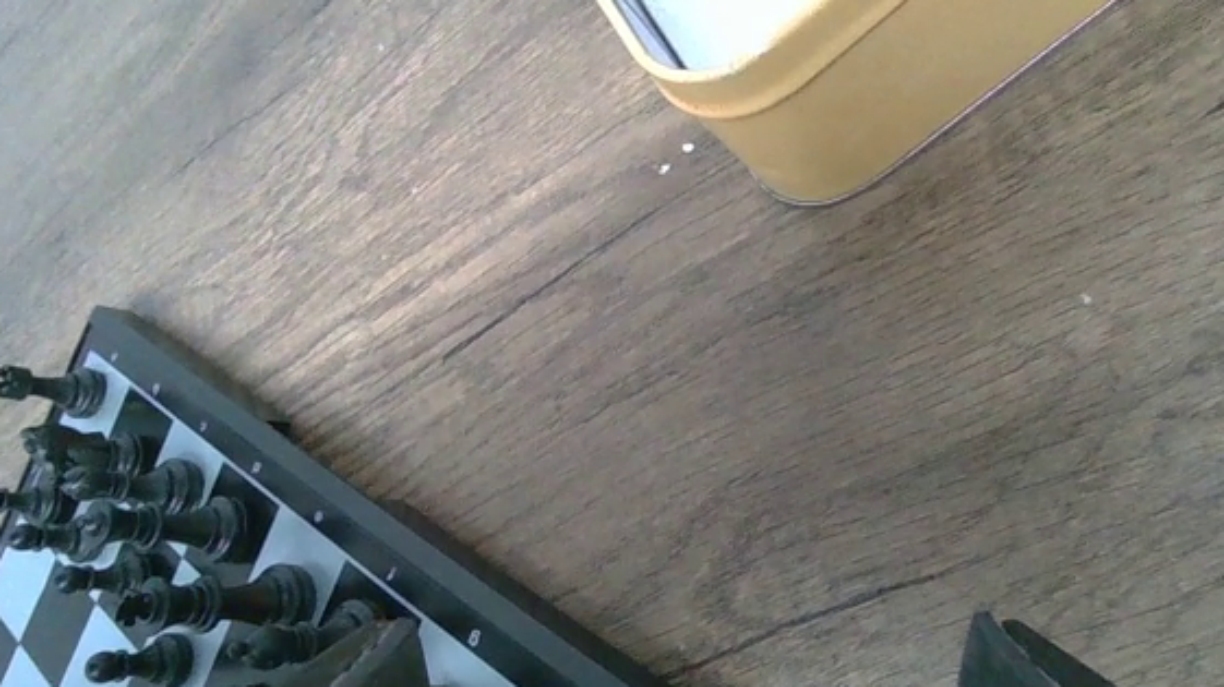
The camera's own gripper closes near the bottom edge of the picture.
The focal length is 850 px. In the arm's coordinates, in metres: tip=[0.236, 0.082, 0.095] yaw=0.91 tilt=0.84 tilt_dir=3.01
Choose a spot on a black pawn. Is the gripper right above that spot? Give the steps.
Black pawn: at (166, 661)
Spot straight below the gripper: (901, 639)
Gap right in the picture: about -0.199 m
Gap up in the picture: about -0.011 m
Picture right, in the arm's axes = (cos(yaw), sin(yaw)) = (cos(0.91), sin(0.91)) = (0.614, 0.790)
Picture up, in the arm's axes = (-sin(yaw), cos(yaw)) = (-0.790, 0.614)
Move = gap right * picture right + gap up * picture up = -0.199 * (0.614, 0.790) + (-0.011) * (-0.790, 0.614) = (-0.113, -0.164) m
New position = tip + move = (0.236, 0.082) + (-0.113, -0.164) = (0.123, -0.082) m
Distance to move = sqrt((-0.113)^2 + (-0.164)^2) = 0.199 m
Lined up (within 0.02 m)? 0.199 >= 0.02, so no
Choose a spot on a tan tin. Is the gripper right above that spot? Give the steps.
Tan tin: at (825, 1)
Spot straight below the gripper: (901, 639)
Gap right in the picture: about 0.011 m (measured parallel to the ground, though from here the point appears left of the landing spot)
Gap up in the picture: about 0.100 m
Picture right, in the arm's axes = (cos(yaw), sin(yaw)) = (cos(0.91), sin(0.91)) = (0.614, 0.790)
Picture up, in the arm's axes = (-sin(yaw), cos(yaw)) = (-0.790, 0.614)
Move = gap right * picture right + gap up * picture up = 0.011 * (0.614, 0.790) + 0.100 * (-0.790, 0.614) = (-0.072, 0.070) m
New position = tip + move = (0.236, 0.082) + (-0.072, 0.070) = (0.164, 0.152) m
Distance to move = sqrt((-0.072)^2 + 0.070^2) = 0.100 m
Lined up (within 0.02 m)? 0.100 >= 0.02, so no
